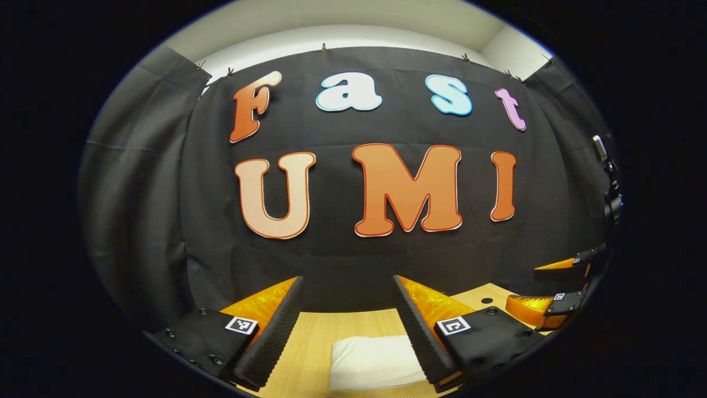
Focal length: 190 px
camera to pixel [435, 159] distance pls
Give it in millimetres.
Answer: Roughly 544 millimetres
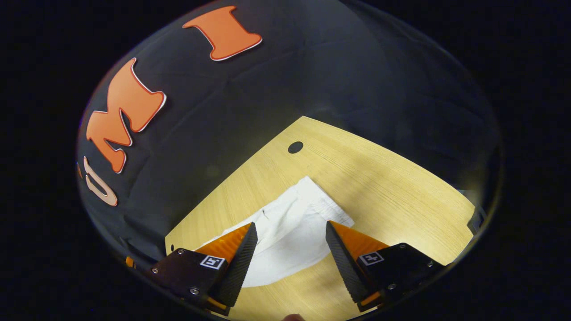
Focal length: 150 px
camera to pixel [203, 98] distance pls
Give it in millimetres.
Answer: Roughly 267 millimetres
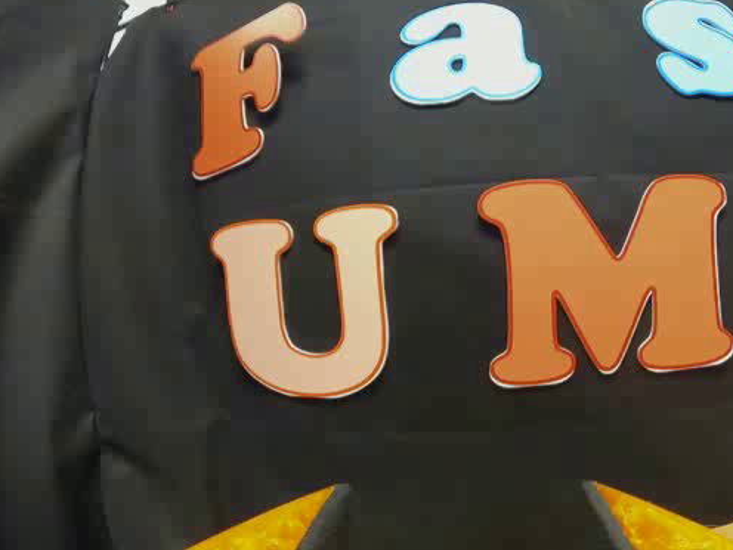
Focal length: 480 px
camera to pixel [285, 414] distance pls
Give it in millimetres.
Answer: Roughly 776 millimetres
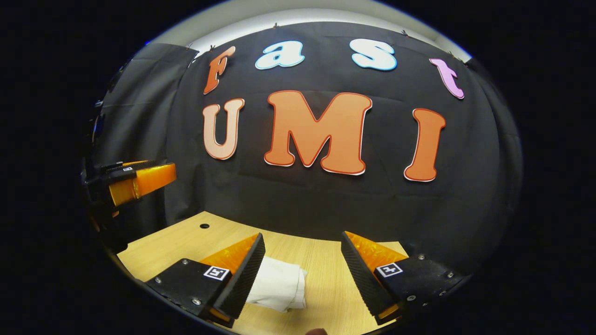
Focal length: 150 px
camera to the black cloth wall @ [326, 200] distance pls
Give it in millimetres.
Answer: Roughly 524 millimetres
